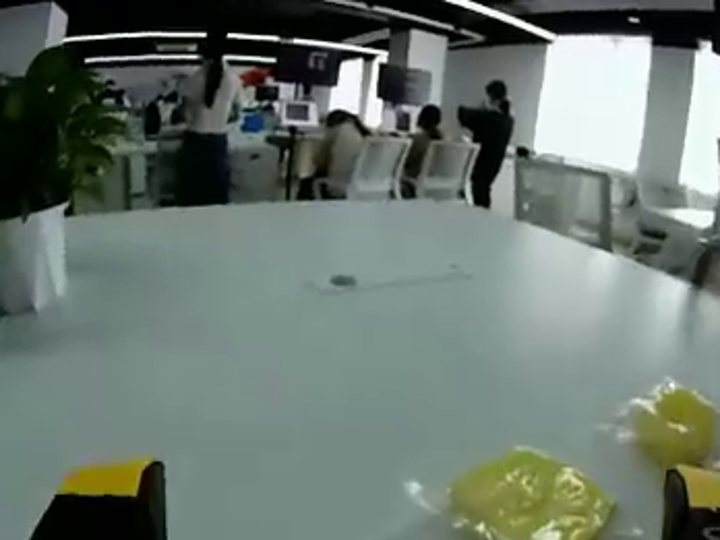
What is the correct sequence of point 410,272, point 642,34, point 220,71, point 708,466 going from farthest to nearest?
1. point 642,34
2. point 220,71
3. point 410,272
4. point 708,466

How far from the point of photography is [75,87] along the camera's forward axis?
44.8 cm

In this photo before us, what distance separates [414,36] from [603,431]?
207.85 inches

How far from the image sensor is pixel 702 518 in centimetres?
5.9

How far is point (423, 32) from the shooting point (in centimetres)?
469.4

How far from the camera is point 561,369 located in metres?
0.41

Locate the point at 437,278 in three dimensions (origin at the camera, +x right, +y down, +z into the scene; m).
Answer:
(0.112, 0.012, 0.625)

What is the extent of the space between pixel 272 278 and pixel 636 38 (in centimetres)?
424.5

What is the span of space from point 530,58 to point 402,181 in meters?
2.69

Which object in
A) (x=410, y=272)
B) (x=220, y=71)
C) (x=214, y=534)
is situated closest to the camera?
(x=214, y=534)

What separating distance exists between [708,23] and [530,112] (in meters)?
2.22

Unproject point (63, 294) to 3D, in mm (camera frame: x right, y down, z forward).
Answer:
(-377, 34, 458)

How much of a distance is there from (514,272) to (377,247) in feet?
0.75

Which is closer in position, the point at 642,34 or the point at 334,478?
the point at 334,478

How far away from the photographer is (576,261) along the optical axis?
0.76 meters

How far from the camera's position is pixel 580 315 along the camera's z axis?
536mm

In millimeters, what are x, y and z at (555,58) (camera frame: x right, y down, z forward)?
(2026, -2255, 3922)

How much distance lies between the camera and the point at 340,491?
0.26 meters

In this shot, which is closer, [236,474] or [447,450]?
[236,474]

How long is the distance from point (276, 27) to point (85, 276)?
5753mm

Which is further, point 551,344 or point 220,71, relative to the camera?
point 220,71

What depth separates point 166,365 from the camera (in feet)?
1.21

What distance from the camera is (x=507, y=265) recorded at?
0.70 m
